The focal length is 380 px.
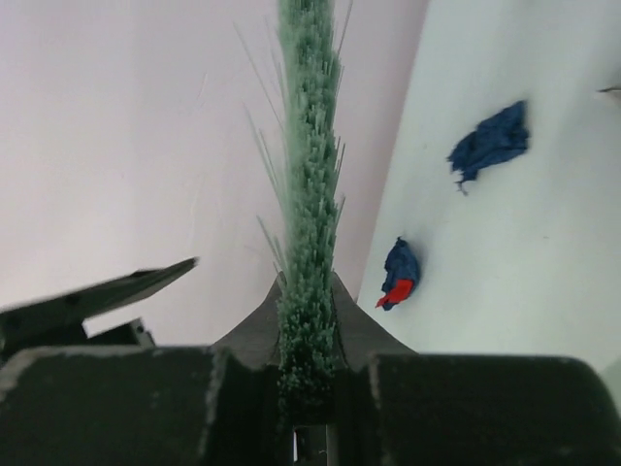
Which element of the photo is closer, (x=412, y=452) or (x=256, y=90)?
(x=412, y=452)

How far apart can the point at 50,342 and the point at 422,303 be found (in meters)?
0.43

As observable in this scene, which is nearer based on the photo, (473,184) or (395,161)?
(473,184)

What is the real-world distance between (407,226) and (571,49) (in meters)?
0.31

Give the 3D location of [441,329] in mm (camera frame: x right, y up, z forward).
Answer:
(160, -119, 479)

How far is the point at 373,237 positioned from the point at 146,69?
0.47 metres

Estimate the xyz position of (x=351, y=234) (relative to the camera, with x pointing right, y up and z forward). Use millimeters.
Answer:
(74, 2, 769)

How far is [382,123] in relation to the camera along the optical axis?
2.295ft

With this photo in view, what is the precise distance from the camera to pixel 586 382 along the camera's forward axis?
0.108ft

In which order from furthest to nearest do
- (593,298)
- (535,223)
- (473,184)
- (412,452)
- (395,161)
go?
1. (395,161)
2. (473,184)
3. (535,223)
4. (593,298)
5. (412,452)

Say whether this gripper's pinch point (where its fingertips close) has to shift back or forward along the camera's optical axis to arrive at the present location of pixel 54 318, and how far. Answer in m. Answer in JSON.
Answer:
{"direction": "forward", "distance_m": 0.113}

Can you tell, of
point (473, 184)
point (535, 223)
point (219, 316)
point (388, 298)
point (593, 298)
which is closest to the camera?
point (593, 298)

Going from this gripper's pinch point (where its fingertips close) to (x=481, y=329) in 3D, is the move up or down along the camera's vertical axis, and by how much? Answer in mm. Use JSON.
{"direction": "down", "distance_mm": 85}

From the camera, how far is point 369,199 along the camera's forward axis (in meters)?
0.75

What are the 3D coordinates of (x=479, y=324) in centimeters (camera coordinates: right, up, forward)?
(18.0, -9.8, 41.3)

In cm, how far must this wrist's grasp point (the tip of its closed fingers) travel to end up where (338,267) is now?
64.3

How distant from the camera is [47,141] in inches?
23.11

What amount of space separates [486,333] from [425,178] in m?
0.24

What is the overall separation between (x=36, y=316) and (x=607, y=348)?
410 mm

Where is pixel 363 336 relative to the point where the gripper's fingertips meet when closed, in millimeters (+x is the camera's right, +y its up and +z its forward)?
(12, -5, -66)

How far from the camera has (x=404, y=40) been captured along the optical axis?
25.78 inches

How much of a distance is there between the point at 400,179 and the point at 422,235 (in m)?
0.13

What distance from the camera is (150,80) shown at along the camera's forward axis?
0.59 m

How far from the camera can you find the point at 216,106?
63.0 centimetres

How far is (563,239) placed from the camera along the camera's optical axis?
32.4 centimetres

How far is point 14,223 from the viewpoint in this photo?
616 mm

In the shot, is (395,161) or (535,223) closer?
(535,223)
